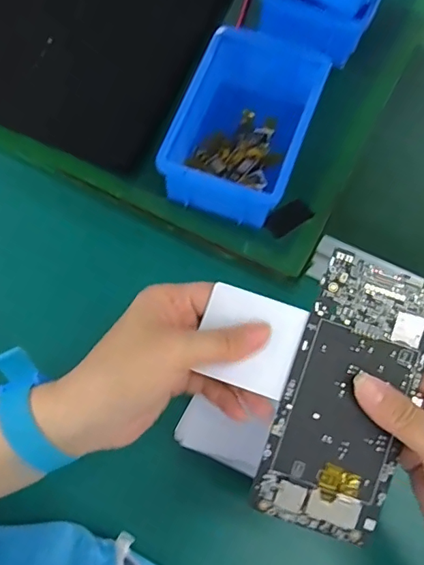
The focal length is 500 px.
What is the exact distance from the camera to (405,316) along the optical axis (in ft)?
0.972

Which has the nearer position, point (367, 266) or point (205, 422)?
point (367, 266)

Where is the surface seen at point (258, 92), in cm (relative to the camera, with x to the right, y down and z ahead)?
(3.9, -16.4, 46.5)

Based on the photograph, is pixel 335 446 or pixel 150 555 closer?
pixel 335 446

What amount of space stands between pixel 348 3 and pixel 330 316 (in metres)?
0.291

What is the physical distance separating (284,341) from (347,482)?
0.087 metres

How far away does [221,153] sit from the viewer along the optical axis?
0.449 m

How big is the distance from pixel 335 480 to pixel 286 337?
0.280 ft

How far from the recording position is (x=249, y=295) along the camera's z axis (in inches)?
11.88

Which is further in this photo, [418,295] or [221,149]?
[221,149]

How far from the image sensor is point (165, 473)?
1.439 ft

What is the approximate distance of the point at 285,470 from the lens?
27.9cm

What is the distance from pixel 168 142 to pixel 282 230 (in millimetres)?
119

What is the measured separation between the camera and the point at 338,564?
40.3 cm

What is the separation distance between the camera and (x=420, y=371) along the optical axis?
0.293 m

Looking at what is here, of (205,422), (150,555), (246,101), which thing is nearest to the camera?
(205,422)

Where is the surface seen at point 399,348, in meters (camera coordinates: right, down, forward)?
(0.107, 0.039, 0.295)

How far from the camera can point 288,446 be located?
0.926 ft

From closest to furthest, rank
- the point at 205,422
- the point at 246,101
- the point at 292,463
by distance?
the point at 292,463, the point at 205,422, the point at 246,101

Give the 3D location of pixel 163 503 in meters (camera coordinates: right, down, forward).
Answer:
(-0.044, 0.201, 0.435)

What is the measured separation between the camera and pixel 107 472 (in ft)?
1.408

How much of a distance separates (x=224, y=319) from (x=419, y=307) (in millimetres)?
111

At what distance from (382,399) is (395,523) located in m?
0.183
